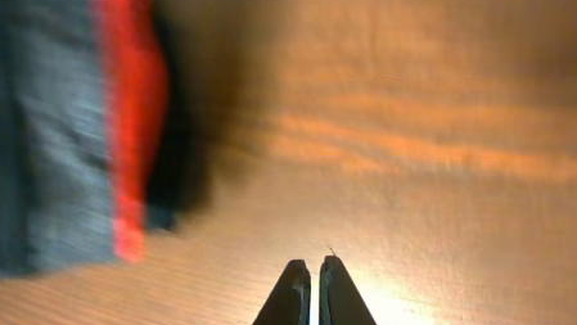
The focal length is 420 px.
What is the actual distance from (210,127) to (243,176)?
4.8 centimetres

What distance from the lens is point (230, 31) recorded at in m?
0.321

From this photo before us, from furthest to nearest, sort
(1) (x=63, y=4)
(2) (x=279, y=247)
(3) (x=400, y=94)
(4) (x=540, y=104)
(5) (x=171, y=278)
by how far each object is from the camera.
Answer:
(1) (x=63, y=4), (5) (x=171, y=278), (2) (x=279, y=247), (3) (x=400, y=94), (4) (x=540, y=104)

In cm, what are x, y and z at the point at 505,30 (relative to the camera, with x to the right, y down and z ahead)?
(13.3, -8.1, 24.2)

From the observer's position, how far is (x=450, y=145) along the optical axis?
25.0cm

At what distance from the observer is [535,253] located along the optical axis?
22.8cm

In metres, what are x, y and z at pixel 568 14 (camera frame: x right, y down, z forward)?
(0.165, -0.087, 0.229)

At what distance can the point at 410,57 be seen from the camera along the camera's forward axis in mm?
264

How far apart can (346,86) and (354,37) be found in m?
0.035

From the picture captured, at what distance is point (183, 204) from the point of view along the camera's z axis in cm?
32.5

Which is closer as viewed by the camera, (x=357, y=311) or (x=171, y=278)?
(x=357, y=311)

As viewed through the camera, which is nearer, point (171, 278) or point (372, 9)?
point (372, 9)

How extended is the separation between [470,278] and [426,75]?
0.126 m

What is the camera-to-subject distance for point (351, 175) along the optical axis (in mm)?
274

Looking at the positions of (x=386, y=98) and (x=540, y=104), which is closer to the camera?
(x=540, y=104)

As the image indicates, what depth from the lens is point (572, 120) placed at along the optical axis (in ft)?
0.738

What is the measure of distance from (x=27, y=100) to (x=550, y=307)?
0.420 metres

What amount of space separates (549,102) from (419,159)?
0.081 metres

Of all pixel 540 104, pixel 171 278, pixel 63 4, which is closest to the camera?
pixel 540 104

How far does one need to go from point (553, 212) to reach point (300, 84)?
0.177 meters

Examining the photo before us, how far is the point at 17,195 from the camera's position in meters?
0.374

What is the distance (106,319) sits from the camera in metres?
0.345

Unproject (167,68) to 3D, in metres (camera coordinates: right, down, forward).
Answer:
(-0.097, -0.077, 0.342)
